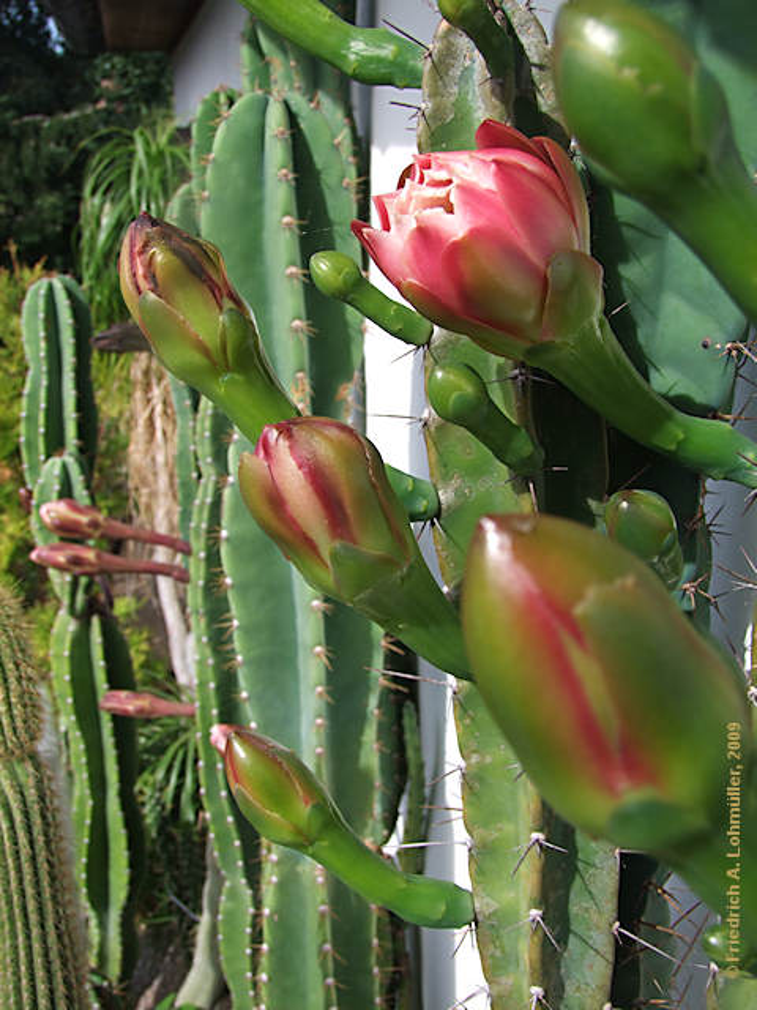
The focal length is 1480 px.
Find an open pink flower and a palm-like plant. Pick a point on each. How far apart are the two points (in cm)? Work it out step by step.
Open pink flower: pixel (484, 237), depth ≈ 56.6 cm
Palm-like plant: pixel (122, 199), depth ≈ 332.7 cm
Offset across the image ≈ 84.7 cm
Depth offset = 332.7 − 56.6 = 276.1 cm
Distance = √(offset across the image² + depth offset²) = √(84.7² + 276.1²) = 288.8 cm
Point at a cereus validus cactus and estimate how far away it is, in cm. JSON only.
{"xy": [243, 572], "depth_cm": 112.0}
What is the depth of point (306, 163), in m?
1.192
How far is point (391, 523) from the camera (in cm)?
57.8
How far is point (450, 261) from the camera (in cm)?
57.0
